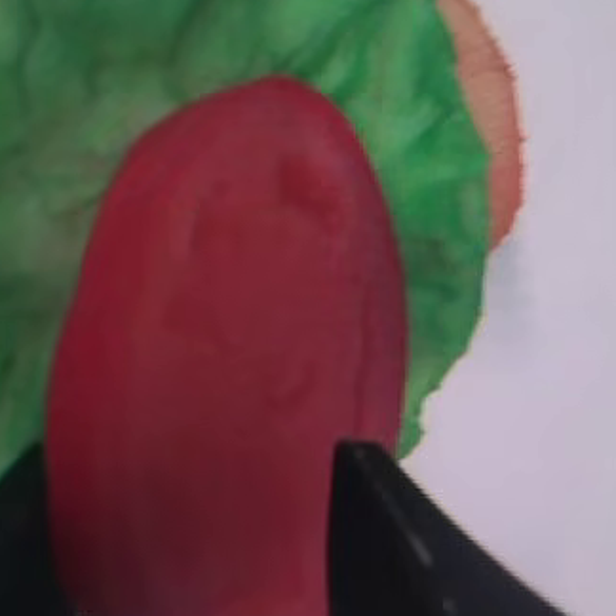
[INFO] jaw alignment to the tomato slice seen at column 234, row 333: Right 0.1 inches / up 0.8 inches.
